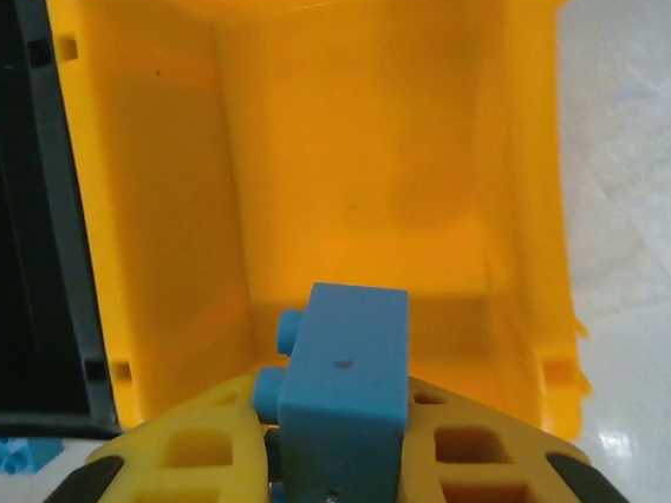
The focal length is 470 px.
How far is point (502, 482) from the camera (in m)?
0.06
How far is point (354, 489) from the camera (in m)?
0.07
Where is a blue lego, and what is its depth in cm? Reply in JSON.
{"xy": [338, 400], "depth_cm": 6.0}
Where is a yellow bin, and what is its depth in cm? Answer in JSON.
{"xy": [297, 116], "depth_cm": 18.3}
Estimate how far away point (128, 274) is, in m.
0.13
